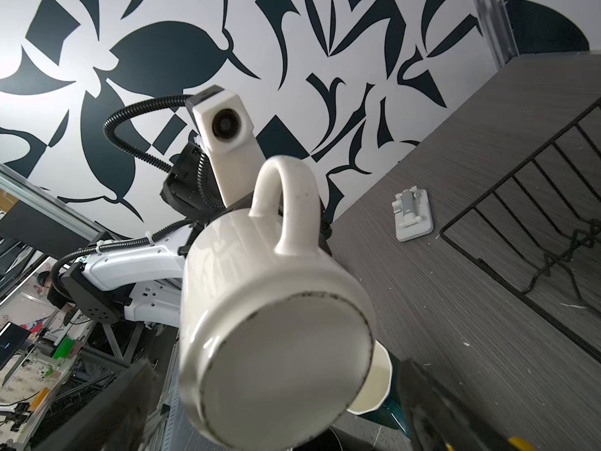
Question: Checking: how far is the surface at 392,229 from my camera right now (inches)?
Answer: The depth is 21.9 in.

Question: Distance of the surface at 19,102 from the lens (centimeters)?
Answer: Somewhere near 48.3 cm.

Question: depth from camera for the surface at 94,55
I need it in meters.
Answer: Roughly 0.481 m from the viewpoint.

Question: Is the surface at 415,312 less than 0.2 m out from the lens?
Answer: No

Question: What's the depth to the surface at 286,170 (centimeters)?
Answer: Approximately 10.4 cm.

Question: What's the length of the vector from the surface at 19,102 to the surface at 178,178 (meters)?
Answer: Looks like 0.569 m.

